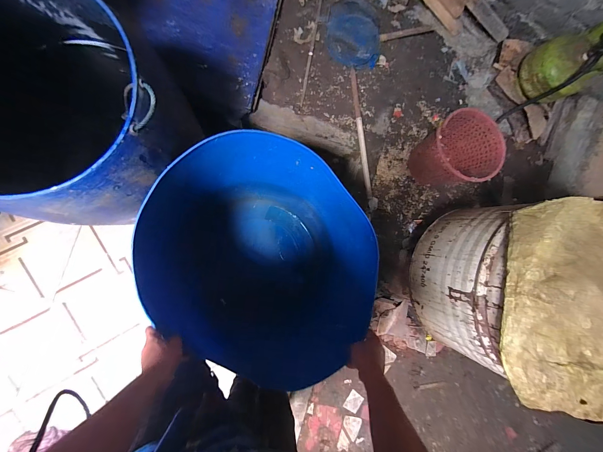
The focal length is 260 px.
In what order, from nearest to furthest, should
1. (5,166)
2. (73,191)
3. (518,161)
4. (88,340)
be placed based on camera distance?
(73,191) → (5,166) → (88,340) → (518,161)

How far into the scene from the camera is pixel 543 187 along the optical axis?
134.7 centimetres

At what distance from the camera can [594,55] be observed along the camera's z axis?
1022 millimetres

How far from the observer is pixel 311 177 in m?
0.82

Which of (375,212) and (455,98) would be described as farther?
(455,98)

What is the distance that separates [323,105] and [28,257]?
140.4cm

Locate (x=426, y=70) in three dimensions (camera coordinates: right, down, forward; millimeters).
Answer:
(601, -747, 1244)

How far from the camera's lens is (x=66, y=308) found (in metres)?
1.10

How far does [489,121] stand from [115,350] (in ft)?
6.10

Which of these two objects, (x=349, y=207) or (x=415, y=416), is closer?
(x=349, y=207)

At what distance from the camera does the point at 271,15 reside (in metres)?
1.04

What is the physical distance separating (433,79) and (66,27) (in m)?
1.39

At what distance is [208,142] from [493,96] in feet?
4.48

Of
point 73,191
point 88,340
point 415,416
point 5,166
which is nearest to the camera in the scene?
point 73,191

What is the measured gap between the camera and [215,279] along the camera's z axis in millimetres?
1161

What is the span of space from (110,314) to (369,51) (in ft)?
5.45

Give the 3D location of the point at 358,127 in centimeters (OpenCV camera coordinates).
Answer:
(25.7, -44.0, 116.1)

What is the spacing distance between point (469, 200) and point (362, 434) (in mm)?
1262

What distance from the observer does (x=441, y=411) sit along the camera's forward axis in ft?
4.24

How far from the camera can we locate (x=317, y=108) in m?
1.15

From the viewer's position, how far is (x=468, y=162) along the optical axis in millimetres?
1149

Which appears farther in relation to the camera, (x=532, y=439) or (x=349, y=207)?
(x=532, y=439)

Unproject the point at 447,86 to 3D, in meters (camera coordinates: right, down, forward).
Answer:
(0.729, -0.698, 1.290)
